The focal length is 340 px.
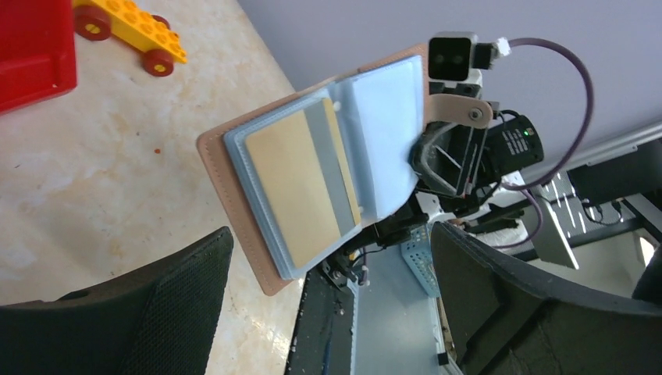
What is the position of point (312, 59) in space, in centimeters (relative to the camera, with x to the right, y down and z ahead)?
(-5.1, -27.0, 71.1)

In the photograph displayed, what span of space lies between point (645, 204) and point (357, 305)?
506.9cm

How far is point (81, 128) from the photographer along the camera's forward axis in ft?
0.842

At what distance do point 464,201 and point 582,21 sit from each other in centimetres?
48.8

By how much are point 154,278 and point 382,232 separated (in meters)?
0.435

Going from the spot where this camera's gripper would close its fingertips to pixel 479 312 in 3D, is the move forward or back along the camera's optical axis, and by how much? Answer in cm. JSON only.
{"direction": "back", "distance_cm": 4.9}

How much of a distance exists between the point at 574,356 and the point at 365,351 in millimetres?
497

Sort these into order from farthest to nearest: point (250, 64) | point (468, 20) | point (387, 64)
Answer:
point (468, 20), point (250, 64), point (387, 64)

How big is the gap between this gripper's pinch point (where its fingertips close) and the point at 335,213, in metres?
0.052

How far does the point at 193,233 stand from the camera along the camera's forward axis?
1.033ft

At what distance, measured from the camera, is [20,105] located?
7.84 inches

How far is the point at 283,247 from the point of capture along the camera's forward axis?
18.3 cm

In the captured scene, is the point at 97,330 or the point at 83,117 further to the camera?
the point at 83,117

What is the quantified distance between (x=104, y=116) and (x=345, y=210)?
223mm

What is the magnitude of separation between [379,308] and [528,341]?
0.579m

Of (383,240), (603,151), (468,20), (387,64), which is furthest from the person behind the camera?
(603,151)

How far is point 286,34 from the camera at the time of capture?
2.257 feet

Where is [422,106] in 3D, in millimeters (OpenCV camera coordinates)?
(59, -56, 232)

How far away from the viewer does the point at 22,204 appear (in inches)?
8.04

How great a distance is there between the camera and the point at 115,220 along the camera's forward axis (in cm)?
25.1

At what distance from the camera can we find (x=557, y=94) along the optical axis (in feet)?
2.280

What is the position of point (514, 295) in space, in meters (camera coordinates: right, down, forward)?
(0.044, 0.027, 0.082)

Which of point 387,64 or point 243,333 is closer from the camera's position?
point 387,64

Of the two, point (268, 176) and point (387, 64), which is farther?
point (387, 64)

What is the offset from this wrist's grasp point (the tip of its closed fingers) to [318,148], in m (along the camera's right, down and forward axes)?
(-0.010, -0.041, 0.033)

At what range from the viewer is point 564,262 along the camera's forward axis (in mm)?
1005

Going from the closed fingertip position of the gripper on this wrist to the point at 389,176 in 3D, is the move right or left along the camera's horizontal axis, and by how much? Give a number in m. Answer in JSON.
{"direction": "right", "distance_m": 0.035}
